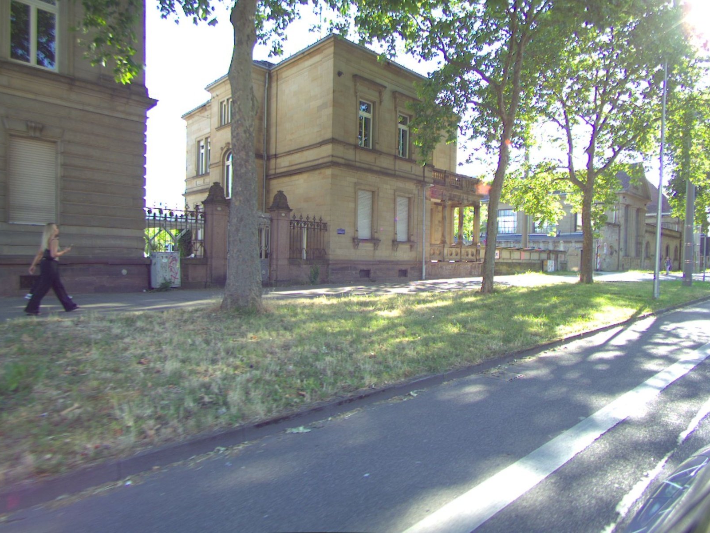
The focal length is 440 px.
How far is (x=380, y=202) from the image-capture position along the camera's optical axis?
776 inches

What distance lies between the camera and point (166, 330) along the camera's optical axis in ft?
22.0

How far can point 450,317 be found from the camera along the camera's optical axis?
9.59 meters

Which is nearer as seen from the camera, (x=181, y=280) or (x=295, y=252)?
(x=181, y=280)

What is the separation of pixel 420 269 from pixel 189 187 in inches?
602

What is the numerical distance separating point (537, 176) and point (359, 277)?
13.1 meters

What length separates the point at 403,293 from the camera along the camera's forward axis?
44.3 ft

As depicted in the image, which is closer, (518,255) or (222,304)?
(222,304)

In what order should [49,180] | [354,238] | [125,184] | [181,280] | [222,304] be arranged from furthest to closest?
[354,238]
[181,280]
[125,184]
[49,180]
[222,304]

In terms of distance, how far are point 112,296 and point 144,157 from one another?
4.03m

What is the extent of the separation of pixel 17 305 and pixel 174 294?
3623 millimetres

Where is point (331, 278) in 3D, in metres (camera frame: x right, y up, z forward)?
(-0.97, -0.48, 17.74)

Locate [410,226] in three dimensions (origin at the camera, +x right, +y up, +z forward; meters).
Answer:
(2.66, 1.87, 21.48)

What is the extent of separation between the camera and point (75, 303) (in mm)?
8393

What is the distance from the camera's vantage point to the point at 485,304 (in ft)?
39.1

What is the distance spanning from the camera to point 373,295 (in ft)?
41.0

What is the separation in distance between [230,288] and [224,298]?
206 millimetres

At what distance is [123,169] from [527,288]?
14.5 meters

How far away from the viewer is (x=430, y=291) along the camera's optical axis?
14.8m

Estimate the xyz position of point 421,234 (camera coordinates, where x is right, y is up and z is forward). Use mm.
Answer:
(3235, 1513, 21932)

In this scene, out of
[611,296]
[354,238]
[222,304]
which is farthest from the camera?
[354,238]

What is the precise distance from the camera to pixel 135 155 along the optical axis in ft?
40.0

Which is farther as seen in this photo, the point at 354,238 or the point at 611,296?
the point at 354,238
